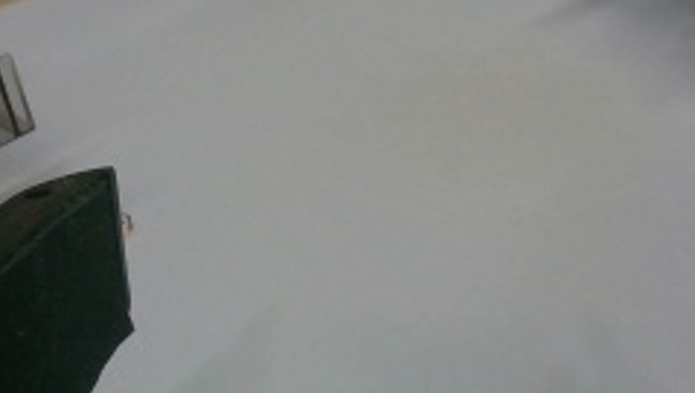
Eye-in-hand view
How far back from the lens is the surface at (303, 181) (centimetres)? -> The surface at (303, 181) sits about 25.7 cm away.
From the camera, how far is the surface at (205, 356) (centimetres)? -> Depth: 19.0 cm.
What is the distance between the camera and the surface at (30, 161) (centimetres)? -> It's about 27.6 cm away.
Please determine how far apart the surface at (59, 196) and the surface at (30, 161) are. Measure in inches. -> About 8.6 in apart.
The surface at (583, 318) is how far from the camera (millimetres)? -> Roughly 195 mm.
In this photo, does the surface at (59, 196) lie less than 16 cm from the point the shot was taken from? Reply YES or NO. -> YES
